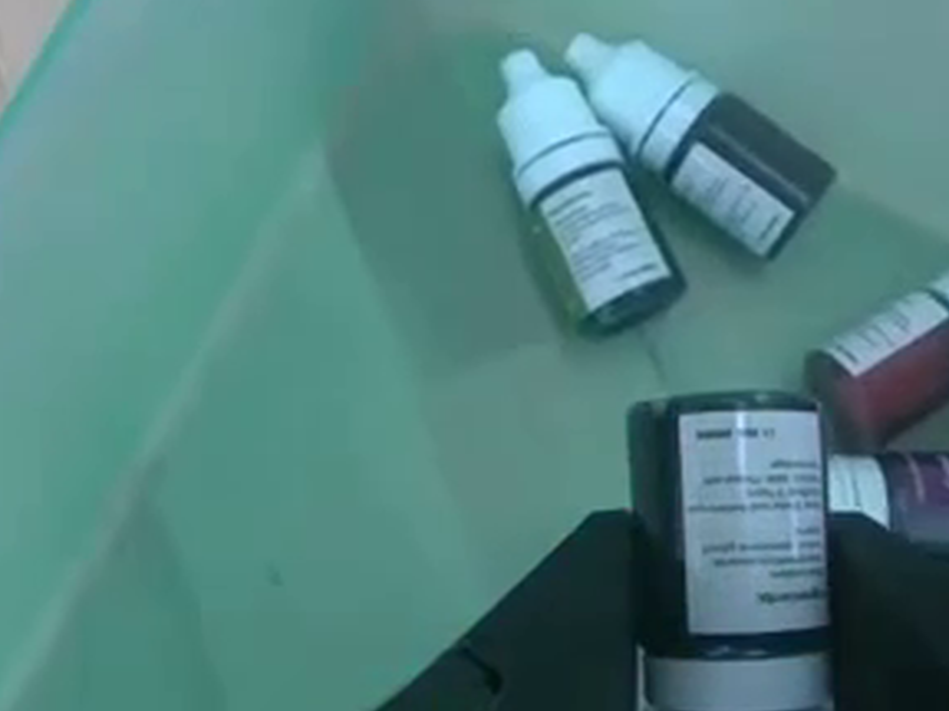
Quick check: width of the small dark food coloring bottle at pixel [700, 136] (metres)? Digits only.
0.017
